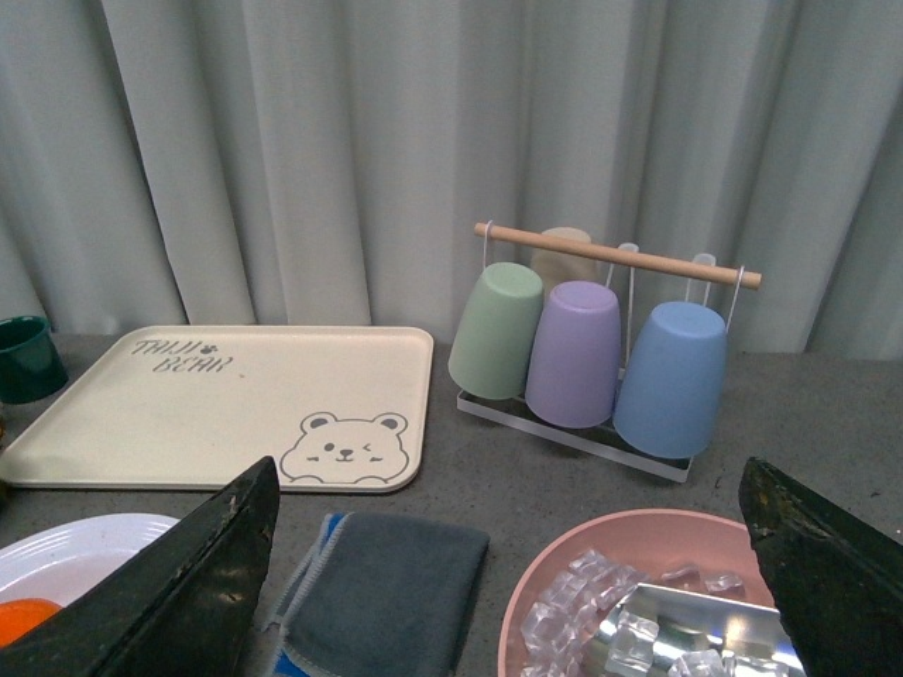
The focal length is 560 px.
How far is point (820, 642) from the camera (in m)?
0.082
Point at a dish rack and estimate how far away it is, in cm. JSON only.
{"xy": [600, 440], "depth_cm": 50.4}
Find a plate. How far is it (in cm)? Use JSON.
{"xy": [54, 564], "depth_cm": 39.0}
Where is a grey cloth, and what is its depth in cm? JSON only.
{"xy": [381, 595], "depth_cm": 37.5}
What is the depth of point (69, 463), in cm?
51.4
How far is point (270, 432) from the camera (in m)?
0.548
